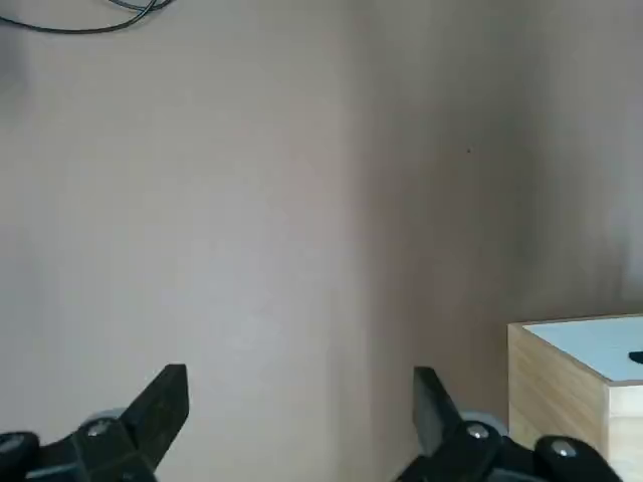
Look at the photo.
**Checking: how far is the point at (507, 141) from my camera right now? (Unit: cm) Return JSON.**
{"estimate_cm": 55.8}

**Calculate the distance from the point at (61, 465) to the point at (271, 239). (Unit: cm) Return JSON.**
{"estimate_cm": 48.4}

**Depth estimate for the point at (60, 403), please. (Unit: cm) Return JSON.**
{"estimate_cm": 59.8}

**Depth of the point at (453, 339) from the viewer? (Unit: cm) Return JSON.**
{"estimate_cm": 59.1}

**What's the range from the camera to the point at (271, 239)? (Unit: cm) Return JSON.**
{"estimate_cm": 57.2}

**What's the distance between the point at (458, 26) and the point at (91, 111)? (Unit: cm) Return JSON.**
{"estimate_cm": 53.1}

**The point at (61, 465) — depth? (Unit: cm) Return JSON.**
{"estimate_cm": 9.2}

